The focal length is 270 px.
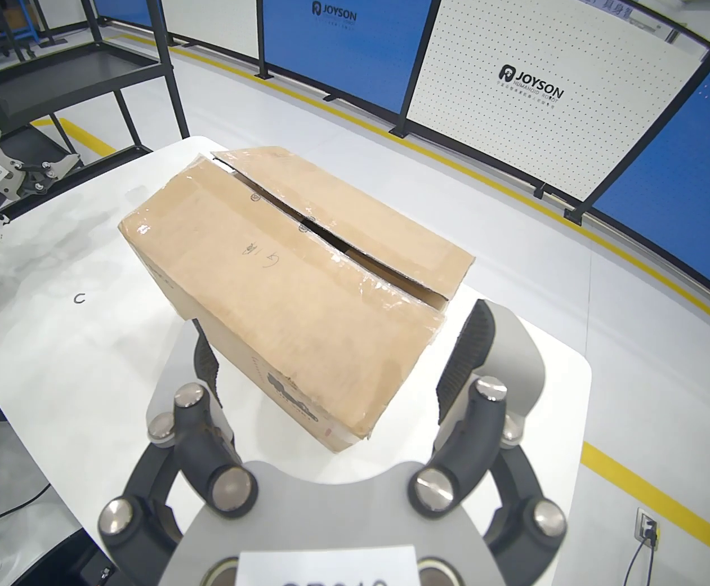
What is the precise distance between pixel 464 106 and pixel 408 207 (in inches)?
36.65

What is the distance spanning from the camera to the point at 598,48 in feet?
4.374

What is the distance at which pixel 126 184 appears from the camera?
20.89 inches

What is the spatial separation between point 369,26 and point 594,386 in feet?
8.487

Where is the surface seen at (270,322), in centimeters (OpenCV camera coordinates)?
(-6.9, 2.6, 22.3)

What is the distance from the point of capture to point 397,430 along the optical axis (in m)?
0.353

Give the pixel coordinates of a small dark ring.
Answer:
(80, 298)

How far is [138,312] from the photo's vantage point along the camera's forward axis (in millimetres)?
383

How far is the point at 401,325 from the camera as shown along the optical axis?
0.225 metres

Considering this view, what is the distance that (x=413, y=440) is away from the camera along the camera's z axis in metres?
0.349

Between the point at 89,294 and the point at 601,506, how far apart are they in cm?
172.7

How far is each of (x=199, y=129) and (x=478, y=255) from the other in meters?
2.021

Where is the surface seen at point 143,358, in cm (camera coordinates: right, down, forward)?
(-27.9, 8.9, 34.9)

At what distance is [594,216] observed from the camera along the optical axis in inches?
75.67

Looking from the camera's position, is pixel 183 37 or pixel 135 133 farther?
pixel 183 37

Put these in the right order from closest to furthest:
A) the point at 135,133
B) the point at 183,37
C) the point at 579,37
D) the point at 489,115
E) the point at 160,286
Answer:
the point at 160,286, the point at 135,133, the point at 579,37, the point at 489,115, the point at 183,37

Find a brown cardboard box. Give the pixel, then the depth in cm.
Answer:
[292,276], 24.0 cm

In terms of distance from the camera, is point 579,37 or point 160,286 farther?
point 579,37

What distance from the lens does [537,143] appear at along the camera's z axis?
1789 millimetres
